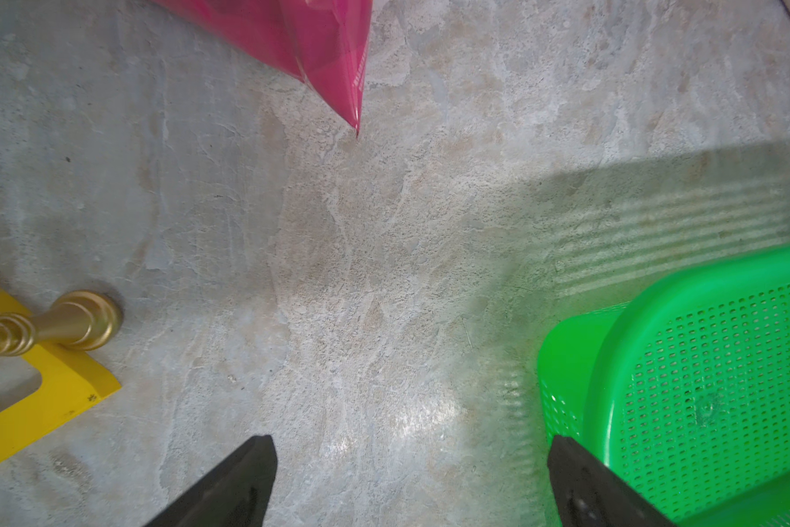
fingertip centering move for the brass-coloured turned knob seen at (74, 321) - left: 17.0 centimetres and up: 0.2 centimetres
gripper advance needed to reach the brass-coloured turned knob seen at (74, 321) - 6.0 centimetres
